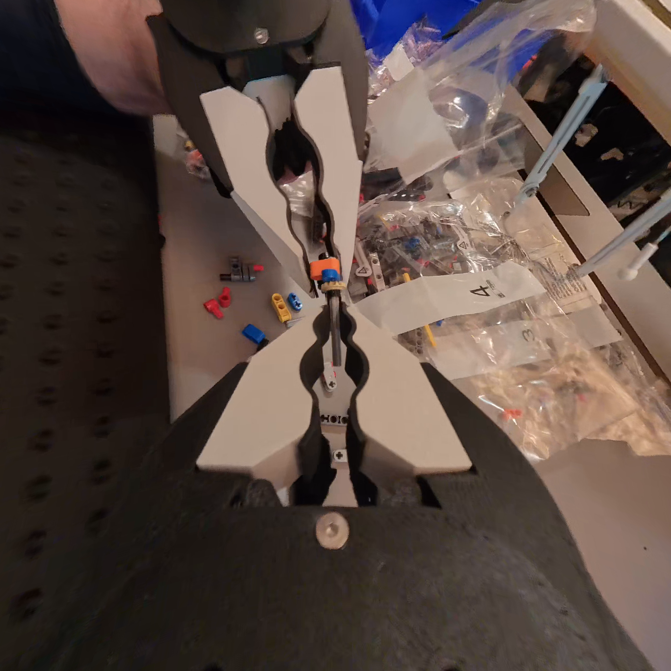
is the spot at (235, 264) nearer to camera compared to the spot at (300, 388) no
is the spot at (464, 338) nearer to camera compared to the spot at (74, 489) no
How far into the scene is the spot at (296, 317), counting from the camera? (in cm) 22.9
